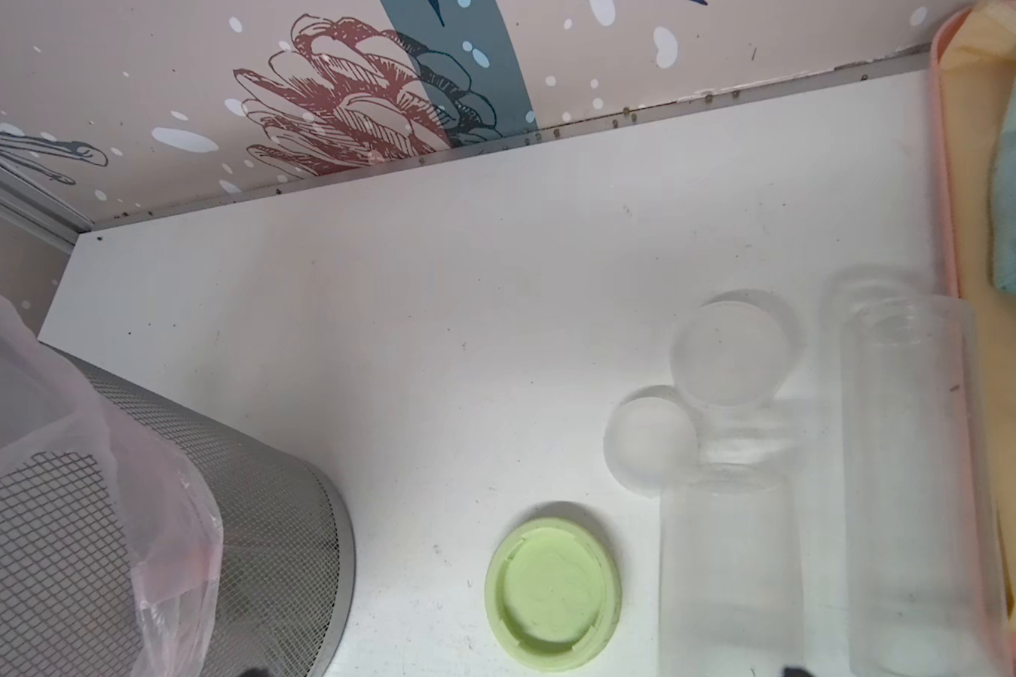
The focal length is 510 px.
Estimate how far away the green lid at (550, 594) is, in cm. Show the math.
Actual size: about 7.9 cm
Opposite edges: (485, 594), (619, 594)
Size in the image = 619 - 485 = 134 px
Distance = focal length * actual size / size in the image = 510 * 7.9 / 134 = 30.1 cm
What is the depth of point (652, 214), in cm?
36.7
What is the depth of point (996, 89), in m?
0.303
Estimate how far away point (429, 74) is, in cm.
43.0
